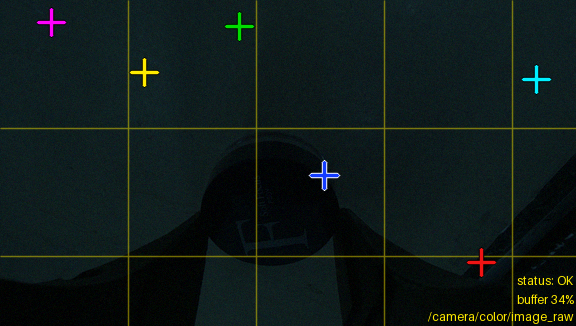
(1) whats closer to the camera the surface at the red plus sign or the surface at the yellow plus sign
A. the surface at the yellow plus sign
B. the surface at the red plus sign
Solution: A
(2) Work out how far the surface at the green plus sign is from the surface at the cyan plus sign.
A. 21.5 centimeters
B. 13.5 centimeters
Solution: B
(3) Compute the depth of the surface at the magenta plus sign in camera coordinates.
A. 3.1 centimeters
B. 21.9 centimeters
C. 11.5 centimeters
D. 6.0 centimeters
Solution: C
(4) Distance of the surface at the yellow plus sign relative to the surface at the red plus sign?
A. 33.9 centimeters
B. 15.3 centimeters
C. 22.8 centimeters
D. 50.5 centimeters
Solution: C
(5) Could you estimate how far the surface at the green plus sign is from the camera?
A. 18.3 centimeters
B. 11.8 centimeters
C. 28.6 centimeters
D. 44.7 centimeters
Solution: B
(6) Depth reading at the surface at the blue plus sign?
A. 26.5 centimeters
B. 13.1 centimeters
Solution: B
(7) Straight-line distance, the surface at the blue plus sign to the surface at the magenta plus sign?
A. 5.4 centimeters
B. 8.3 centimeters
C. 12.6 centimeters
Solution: C
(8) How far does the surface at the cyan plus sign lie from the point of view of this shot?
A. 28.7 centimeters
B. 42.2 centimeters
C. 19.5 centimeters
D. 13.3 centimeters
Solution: D
